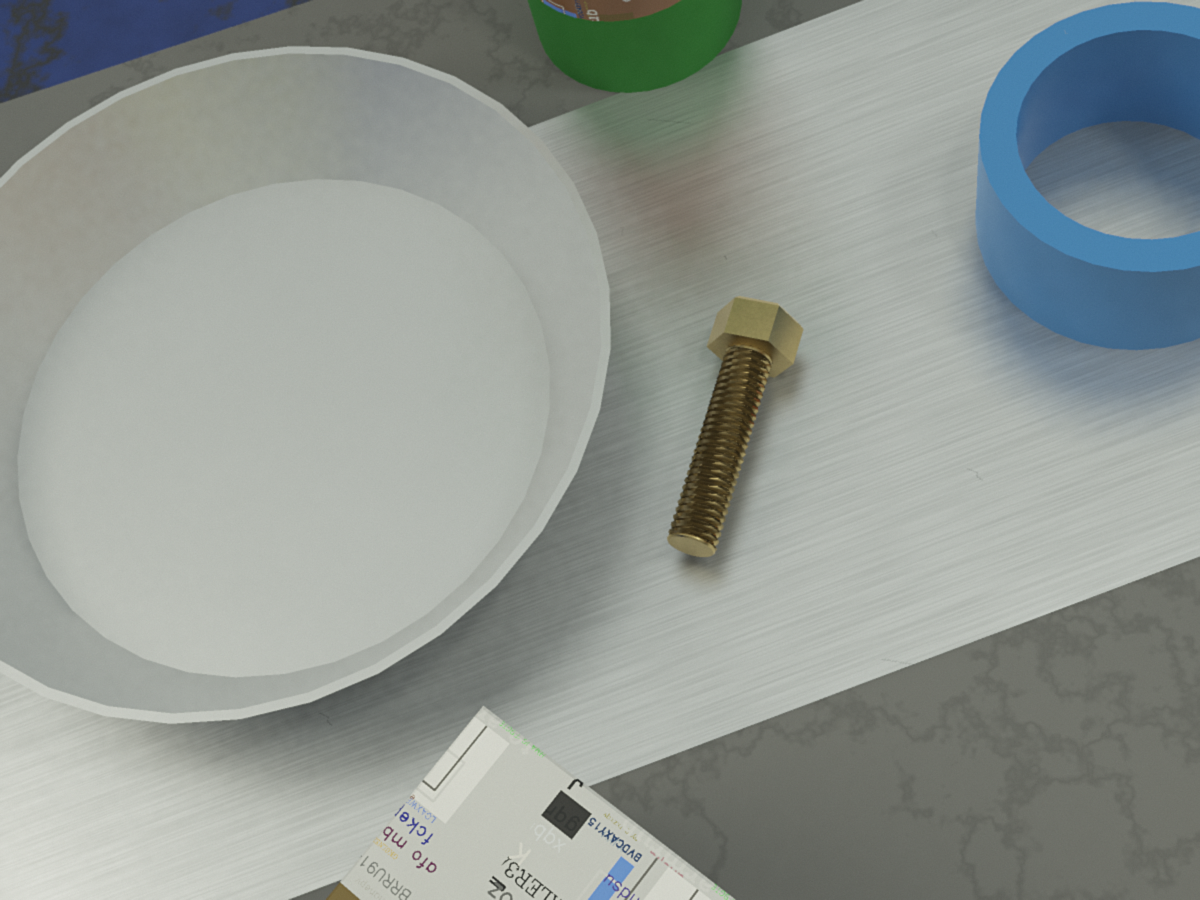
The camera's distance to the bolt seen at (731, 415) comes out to 54.7 cm.
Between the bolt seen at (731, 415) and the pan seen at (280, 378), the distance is 15.8 cm.
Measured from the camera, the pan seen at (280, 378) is 59.7 cm away.
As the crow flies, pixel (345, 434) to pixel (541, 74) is 15.6 cm.
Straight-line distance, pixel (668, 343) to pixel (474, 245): 7.9 cm.
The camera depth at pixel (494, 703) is 53.9 cm.
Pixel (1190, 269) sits 51.0 cm from the camera.
